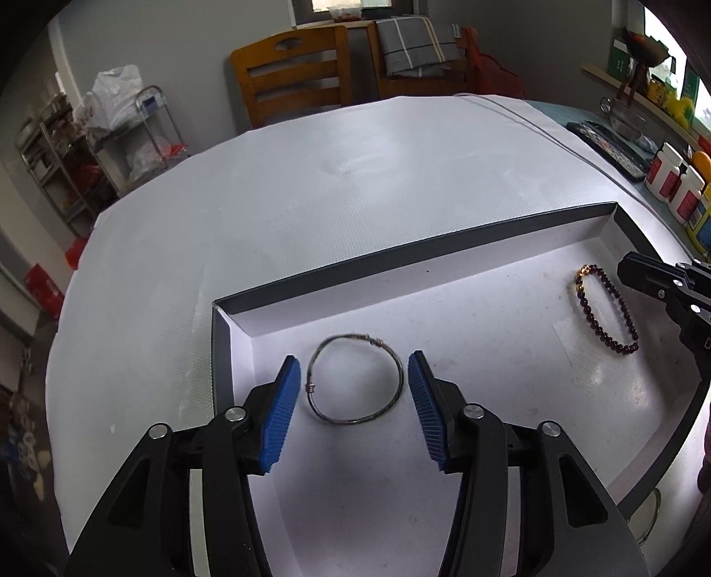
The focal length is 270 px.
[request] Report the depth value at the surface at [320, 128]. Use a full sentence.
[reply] Seen from the camera, the surface at [320, 128] lies at a depth of 11.9 inches.
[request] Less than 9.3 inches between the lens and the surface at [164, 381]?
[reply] Yes
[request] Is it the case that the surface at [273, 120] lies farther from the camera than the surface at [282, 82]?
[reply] Yes
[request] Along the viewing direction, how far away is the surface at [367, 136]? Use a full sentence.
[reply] Seen from the camera, the surface at [367, 136] lies at a depth of 10.8 inches.
